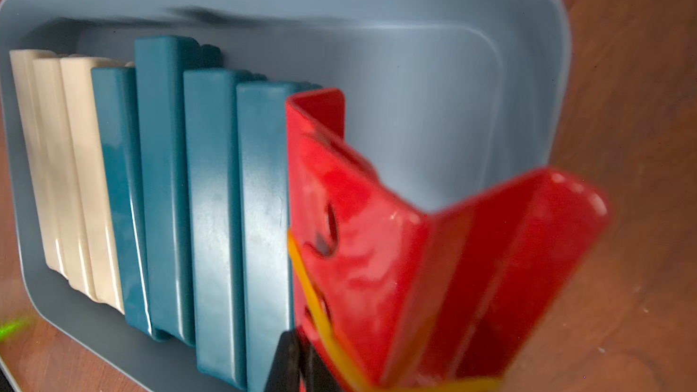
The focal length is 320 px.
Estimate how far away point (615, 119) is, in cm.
10.2
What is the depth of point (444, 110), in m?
0.121
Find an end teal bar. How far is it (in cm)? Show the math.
Position in the image: (212, 142)
Endpoints: (212, 375), (218, 68)
Size in pixels = sqrt((218 - 212)^2 + (375 - 68)^2) = 307 px
Actual size ≈ 13.2 cm
Distance from the camera = focal length * actual size / size in pixels = 320 * 13.2 / 307 = 13.8 cm
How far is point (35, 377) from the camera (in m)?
0.342
